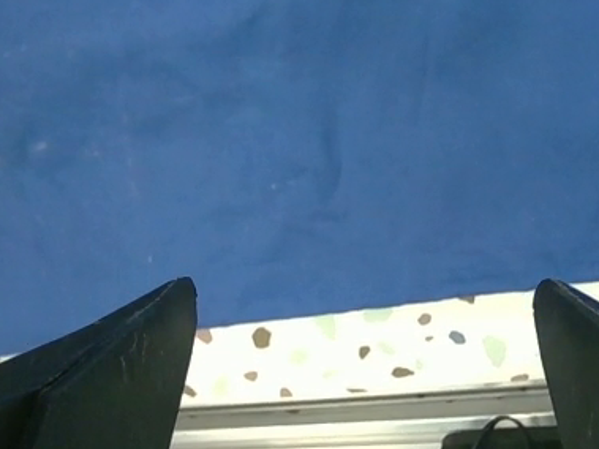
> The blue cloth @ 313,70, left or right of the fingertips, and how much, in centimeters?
2.6 centimeters left
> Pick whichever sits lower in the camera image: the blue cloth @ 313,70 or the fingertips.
The fingertips
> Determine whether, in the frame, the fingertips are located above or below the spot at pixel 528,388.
Above
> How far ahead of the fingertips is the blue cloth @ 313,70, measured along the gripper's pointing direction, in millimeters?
Approx. 161 millimeters
